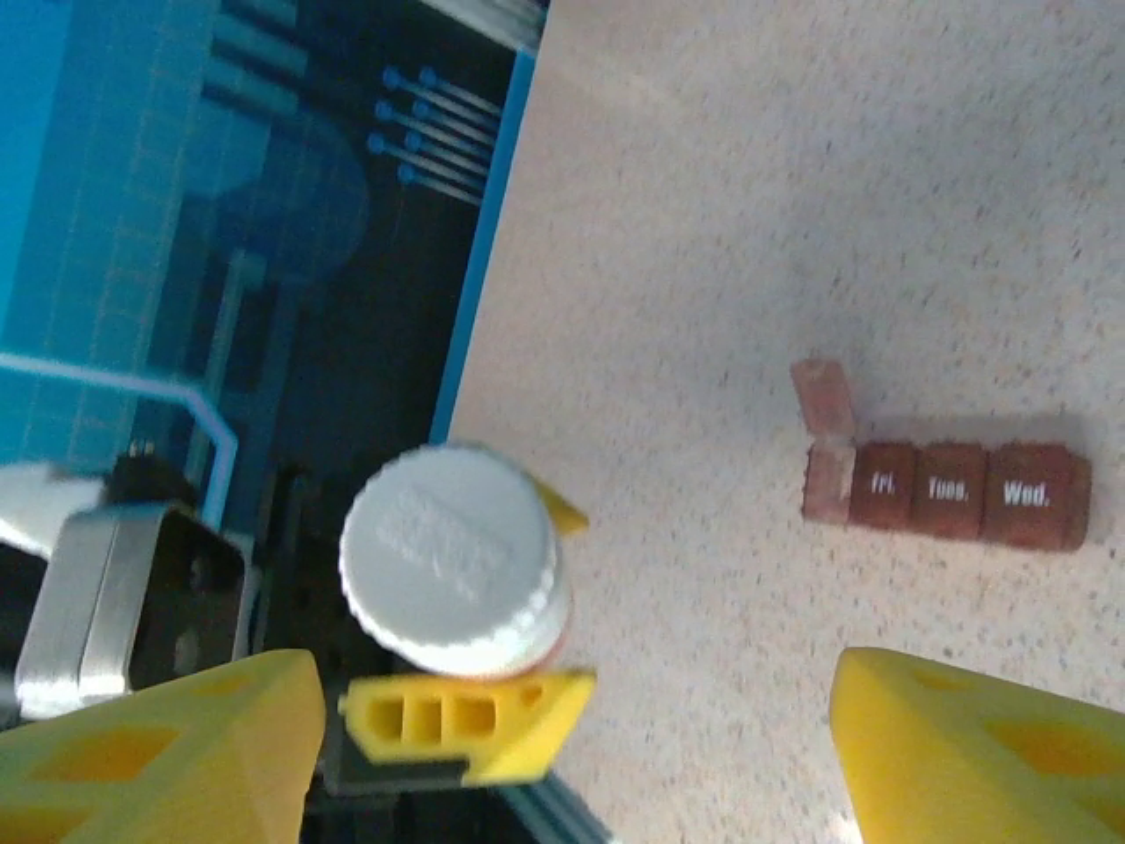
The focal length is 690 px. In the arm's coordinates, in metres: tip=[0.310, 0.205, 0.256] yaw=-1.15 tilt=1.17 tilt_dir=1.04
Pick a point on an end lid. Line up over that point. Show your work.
End lid: pixel (823, 392)
Spot straight below the gripper: right of the picture
Gap right in the picture ~ -0.086 m
Gap up in the picture ~ 0.133 m
Picture right, in the arm's axes = (cos(yaw), sin(yaw)) = (cos(-1.15), sin(-1.15)) = (0.408, -0.913)
Picture up, in the arm's axes = (-sin(yaw), cos(yaw)) = (0.913, 0.408)
Move = gap right * picture right + gap up * picture up = -0.086 * (0.408, -0.913) + 0.133 * (0.913, 0.408) = (0.086, 0.133) m
Target = tip + move = (0.310, 0.205) + (0.086, 0.133) = (0.396, 0.338) m
Distance to move = sqrt(0.086**2 + 0.133**2) = 0.158 m
Already lined up (within 0.02 m)? 0.158 >= 0.02, so no
